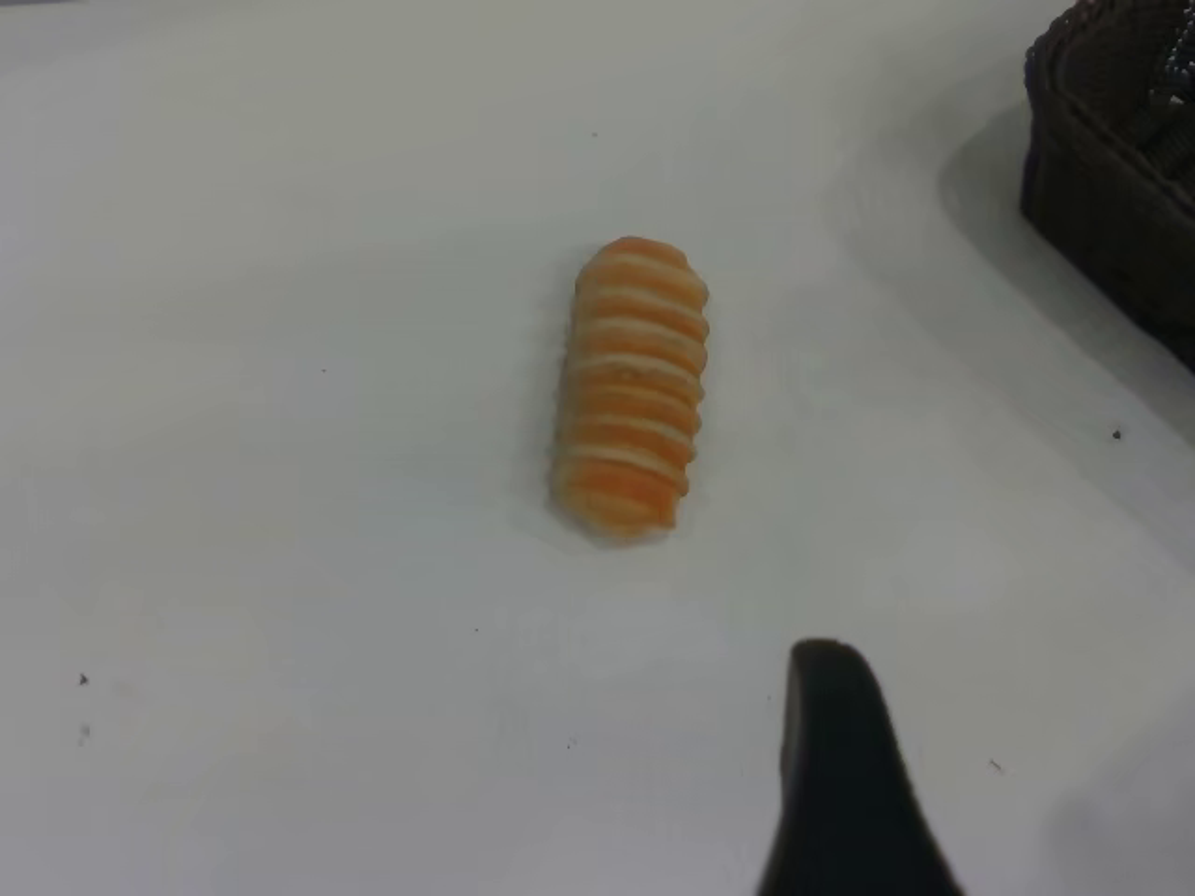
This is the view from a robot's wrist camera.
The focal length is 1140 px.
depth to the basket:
20in
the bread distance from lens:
19in
